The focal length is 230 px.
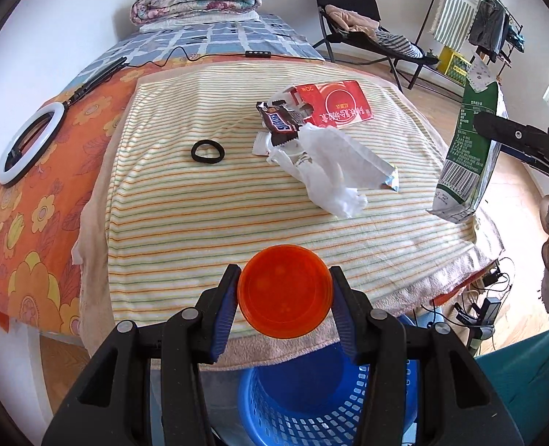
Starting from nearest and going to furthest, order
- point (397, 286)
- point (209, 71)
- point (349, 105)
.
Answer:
point (397, 286), point (349, 105), point (209, 71)

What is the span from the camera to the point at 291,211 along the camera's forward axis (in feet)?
0.76

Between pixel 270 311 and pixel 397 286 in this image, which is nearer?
pixel 270 311

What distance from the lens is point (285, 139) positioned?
0.802 feet

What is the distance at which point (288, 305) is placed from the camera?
0.11 metres

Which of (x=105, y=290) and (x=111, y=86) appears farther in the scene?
(x=111, y=86)

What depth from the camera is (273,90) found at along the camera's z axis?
13.65 inches

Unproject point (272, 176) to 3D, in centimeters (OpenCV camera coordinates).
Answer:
(-0.2, -5.3, 25.1)

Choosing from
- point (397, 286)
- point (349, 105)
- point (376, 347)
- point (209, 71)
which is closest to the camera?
point (376, 347)

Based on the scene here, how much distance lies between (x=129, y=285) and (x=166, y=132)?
0.21 meters

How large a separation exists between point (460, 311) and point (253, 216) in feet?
2.31

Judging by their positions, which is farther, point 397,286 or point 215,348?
point 397,286

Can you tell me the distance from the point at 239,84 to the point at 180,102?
111 mm

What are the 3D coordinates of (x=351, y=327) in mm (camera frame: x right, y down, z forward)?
(28, 39, 74)

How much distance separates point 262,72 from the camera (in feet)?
1.25

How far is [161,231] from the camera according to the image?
202 mm

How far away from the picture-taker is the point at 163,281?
0.18m

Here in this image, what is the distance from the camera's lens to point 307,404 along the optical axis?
1.154 ft

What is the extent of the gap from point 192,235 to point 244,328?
0.323 feet

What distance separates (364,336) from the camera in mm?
69

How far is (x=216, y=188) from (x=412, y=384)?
372mm

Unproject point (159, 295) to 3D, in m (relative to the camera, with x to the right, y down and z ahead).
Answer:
(-0.102, 0.065, 0.174)

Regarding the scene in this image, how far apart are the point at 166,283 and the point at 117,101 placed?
409 millimetres
